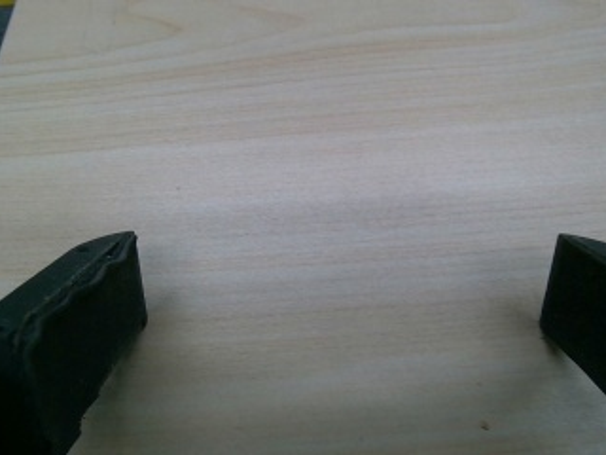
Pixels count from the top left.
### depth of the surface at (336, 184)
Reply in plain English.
The distance from the camera to the surface at (336, 184) is 4.5 inches.

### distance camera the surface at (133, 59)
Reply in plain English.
The distance from the camera to the surface at (133, 59) is 5.4 inches.

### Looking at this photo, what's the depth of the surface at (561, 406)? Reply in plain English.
The range from the camera to the surface at (561, 406) is 3.5 inches.

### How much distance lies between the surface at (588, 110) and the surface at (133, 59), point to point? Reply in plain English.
From the surface at (588, 110) to the surface at (133, 59) it is 5.7 inches.

